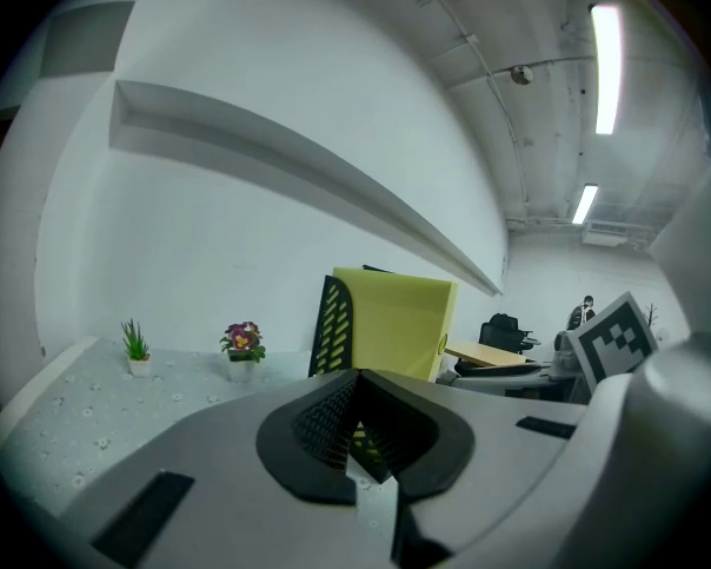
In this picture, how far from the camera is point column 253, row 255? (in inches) 22.1 in.
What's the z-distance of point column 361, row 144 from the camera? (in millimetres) 591 mm.
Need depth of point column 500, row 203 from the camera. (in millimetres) 2668 mm.
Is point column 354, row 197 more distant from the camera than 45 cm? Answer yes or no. Yes.
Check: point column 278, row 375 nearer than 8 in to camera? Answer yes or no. No.
